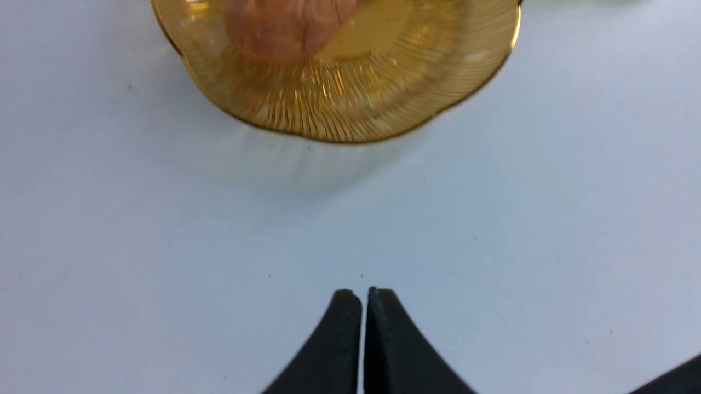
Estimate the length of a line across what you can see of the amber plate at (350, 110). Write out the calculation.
Real size ~ 21.3 cm
Edge pixels: (188, 71), (497, 71)
Size in the image = 497 - 188 = 309 px
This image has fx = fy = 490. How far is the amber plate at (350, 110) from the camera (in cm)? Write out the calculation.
Depth = focal length * real size / size in the image = 490 * 21.3 / 309 = 33.8 cm
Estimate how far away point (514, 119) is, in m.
0.379
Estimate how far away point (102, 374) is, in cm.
35.1
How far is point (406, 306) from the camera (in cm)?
36.5
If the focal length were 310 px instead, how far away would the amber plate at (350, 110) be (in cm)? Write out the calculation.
Depth = focal length * real size / size in the image = 310 * 21.3 / 309 = 21.4 cm
